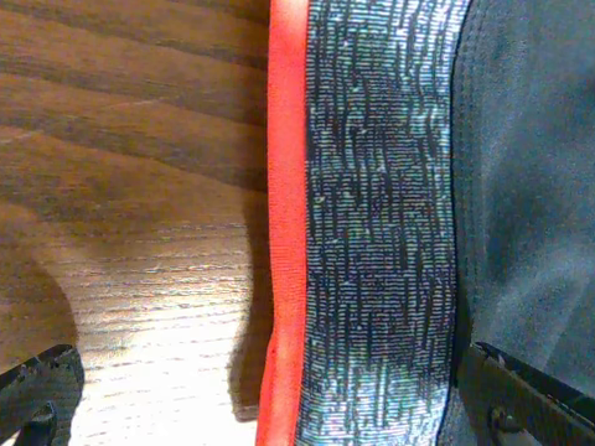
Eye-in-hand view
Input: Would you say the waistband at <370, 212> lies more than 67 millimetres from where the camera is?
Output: Yes.
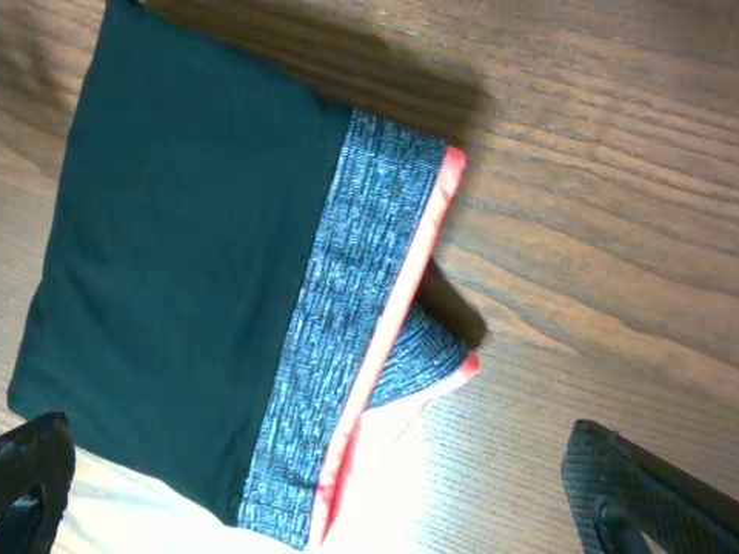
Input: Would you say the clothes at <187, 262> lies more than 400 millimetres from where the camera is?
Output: No.
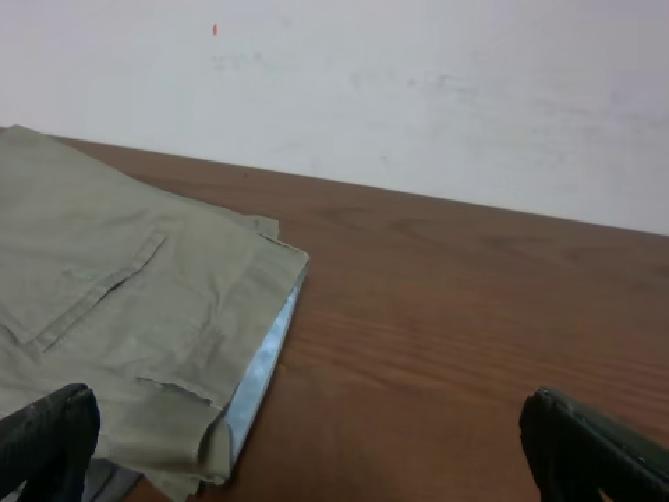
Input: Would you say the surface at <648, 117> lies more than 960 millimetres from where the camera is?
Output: No.
